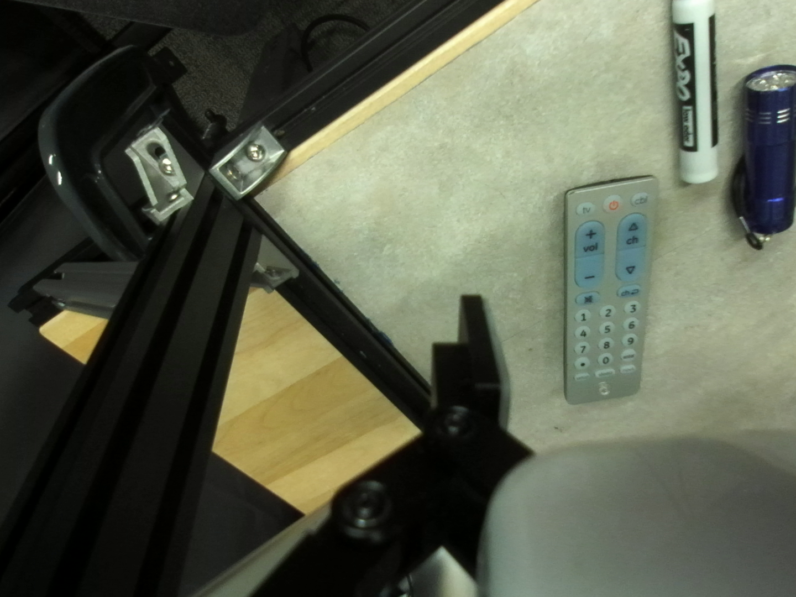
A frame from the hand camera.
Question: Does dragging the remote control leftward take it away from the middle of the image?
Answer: no

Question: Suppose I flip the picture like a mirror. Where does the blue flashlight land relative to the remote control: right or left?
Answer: left

